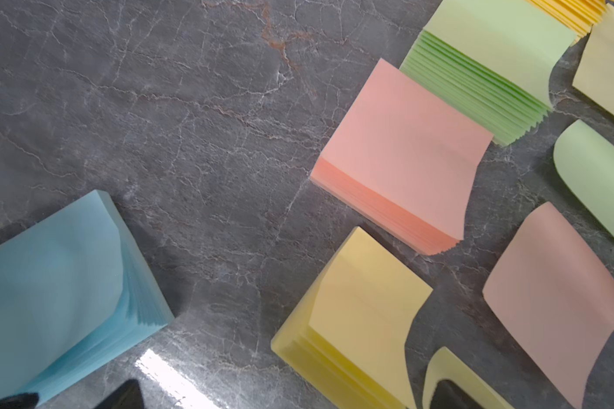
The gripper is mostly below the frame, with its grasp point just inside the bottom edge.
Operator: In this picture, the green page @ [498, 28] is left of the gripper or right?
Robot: right
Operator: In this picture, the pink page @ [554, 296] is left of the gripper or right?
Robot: right
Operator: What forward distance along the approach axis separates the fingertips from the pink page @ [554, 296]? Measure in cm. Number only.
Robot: 7.3
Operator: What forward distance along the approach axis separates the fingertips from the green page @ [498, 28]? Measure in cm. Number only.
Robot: 15.0
